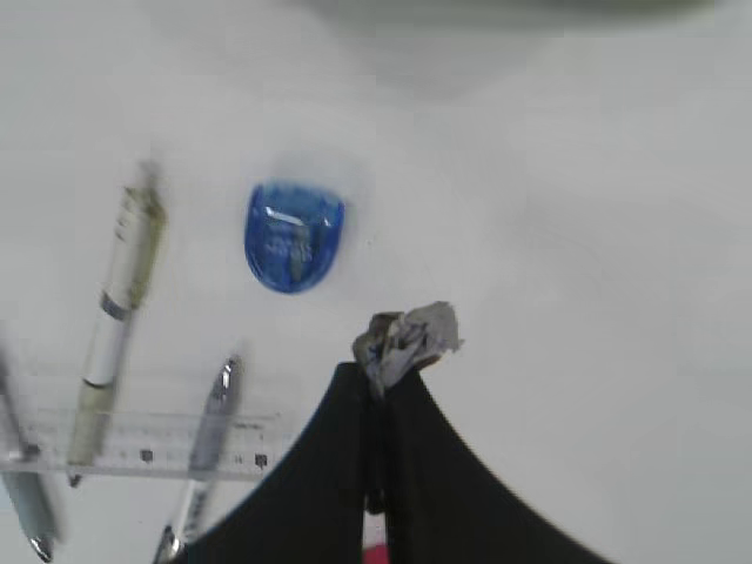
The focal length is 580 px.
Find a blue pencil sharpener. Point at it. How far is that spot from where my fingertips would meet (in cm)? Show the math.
Where the fingertips would meet: pixel (372, 380), depth ≈ 12.1 cm
Blue pencil sharpener: pixel (294, 223), depth ≈ 21.9 cm
Ahead = object depth - fingertip depth = 21.9 - 12.1 = 9.8 cm
Right of the fingertips ≈ -3.1 cm
Down from the fingertips ≈ -3.9 cm
Total distance = sqrt(ahead^2 + right^2 + down^2) = sqrt(9.8^2 + (-3.1)^2 + (-3.9)^2) = 11.0 cm
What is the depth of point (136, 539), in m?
0.280
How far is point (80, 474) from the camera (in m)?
0.267
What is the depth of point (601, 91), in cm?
21.9
